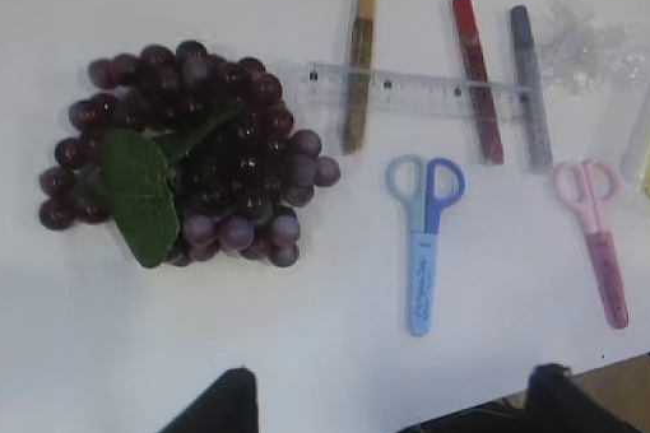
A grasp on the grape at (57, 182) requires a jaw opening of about 1.7 centimetres.
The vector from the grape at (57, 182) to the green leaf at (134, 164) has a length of 6.3 centimetres.
